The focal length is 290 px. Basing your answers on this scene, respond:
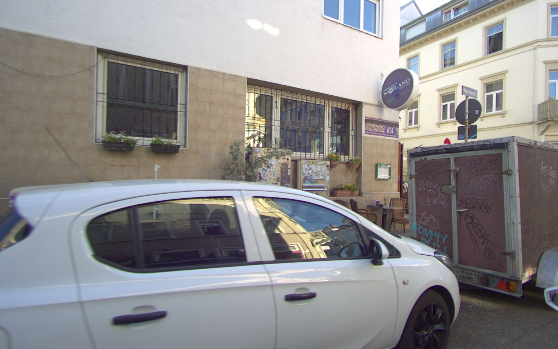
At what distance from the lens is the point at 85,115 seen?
177 inches

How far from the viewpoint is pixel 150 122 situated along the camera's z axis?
11.1m

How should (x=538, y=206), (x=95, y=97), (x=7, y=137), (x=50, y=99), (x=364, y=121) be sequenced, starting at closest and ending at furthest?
(x=538, y=206) < (x=7, y=137) < (x=50, y=99) < (x=95, y=97) < (x=364, y=121)

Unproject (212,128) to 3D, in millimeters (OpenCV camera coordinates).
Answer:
(-1336, -897, 5526)

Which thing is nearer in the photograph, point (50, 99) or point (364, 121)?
point (50, 99)

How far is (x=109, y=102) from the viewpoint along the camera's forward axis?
32.4 ft

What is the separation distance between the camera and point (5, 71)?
13.3 ft

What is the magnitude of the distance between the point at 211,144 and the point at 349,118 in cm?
401

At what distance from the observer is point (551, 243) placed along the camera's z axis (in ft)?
12.7

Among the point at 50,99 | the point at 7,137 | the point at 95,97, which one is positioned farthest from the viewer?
the point at 95,97

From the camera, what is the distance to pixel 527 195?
11.4 ft

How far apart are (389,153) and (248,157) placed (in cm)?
426

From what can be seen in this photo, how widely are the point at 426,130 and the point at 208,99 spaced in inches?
823

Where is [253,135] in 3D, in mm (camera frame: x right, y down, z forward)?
(-1302, -1814, 13308)

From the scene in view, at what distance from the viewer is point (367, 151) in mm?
7714

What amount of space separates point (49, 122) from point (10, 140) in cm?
52

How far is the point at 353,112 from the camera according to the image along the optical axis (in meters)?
7.76

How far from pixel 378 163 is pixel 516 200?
15.1ft

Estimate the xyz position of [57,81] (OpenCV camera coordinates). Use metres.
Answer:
(-3.38, -1.38, 4.31)

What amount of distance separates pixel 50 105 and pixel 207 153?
245 cm

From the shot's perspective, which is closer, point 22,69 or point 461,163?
point 461,163

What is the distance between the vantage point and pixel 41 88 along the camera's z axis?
4.26 m

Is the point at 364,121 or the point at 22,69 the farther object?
the point at 364,121
